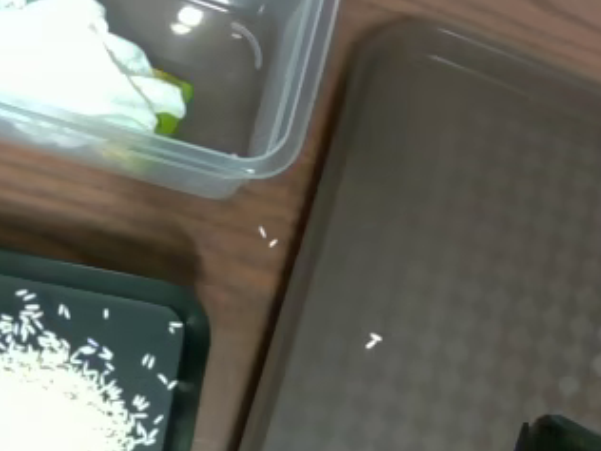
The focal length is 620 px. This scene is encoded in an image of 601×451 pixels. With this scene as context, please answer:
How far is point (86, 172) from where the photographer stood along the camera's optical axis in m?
0.330

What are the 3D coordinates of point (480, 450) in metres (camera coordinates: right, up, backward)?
(0.099, -0.125, -0.355)

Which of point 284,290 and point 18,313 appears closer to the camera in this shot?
point 18,313

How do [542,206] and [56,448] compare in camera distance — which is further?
[542,206]

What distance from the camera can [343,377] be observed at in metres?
0.343

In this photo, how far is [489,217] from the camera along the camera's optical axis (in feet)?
1.254

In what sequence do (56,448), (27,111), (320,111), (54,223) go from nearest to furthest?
1. (27,111)
2. (56,448)
3. (54,223)
4. (320,111)

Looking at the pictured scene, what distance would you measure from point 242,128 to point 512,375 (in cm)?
21.0

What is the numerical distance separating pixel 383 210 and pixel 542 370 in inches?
5.13

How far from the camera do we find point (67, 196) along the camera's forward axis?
1.068ft

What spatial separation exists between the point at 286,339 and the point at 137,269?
0.089 meters

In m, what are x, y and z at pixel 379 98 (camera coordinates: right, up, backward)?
(0.046, 0.076, -0.380)

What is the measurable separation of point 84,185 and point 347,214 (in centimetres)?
14.9

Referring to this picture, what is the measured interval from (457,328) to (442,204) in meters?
0.072

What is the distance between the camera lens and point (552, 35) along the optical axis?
1.379 feet

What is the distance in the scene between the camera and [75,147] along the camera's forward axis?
297 mm

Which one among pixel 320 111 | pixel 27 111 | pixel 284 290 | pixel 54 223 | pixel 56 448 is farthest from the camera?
pixel 320 111

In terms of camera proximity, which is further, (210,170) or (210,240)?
(210,240)

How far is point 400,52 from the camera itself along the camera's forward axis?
1.276 ft

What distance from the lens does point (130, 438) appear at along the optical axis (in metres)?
0.308

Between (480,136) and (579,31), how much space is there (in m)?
0.108

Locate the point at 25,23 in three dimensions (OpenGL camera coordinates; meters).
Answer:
(-0.132, 0.097, -0.284)

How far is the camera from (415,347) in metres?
0.357
